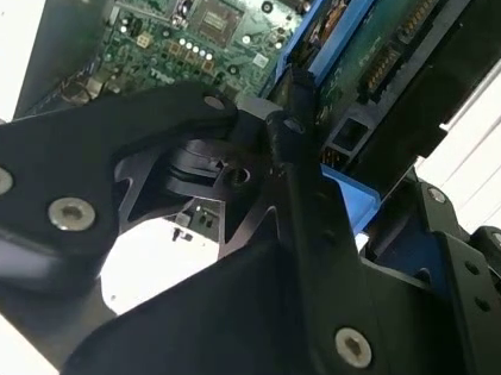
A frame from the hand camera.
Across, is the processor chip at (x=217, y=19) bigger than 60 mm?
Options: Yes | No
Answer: No
